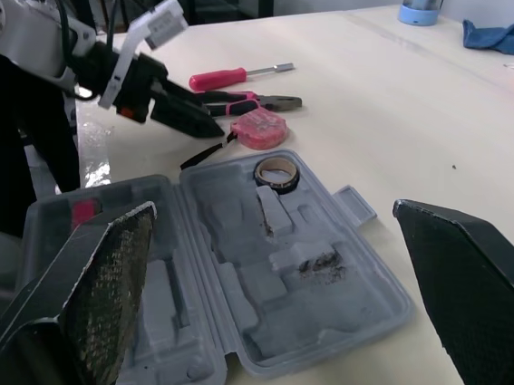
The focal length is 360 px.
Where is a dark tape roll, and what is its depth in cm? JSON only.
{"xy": [282, 187], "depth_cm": 32.4}
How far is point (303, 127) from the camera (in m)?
0.426
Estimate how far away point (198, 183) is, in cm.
33.0
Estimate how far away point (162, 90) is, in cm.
34.3
